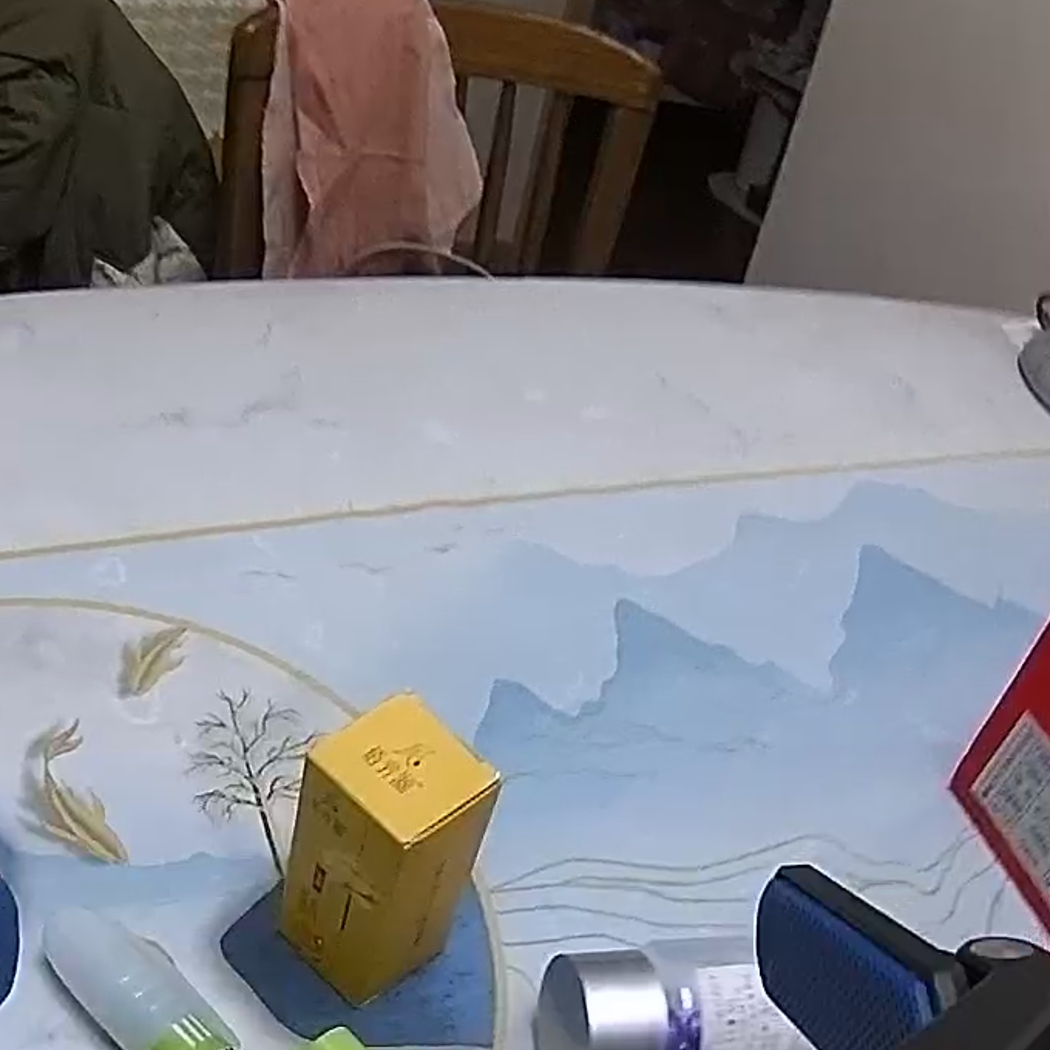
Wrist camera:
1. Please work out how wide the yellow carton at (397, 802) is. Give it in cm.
about 4.2 cm
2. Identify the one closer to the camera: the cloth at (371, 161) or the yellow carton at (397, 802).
the yellow carton
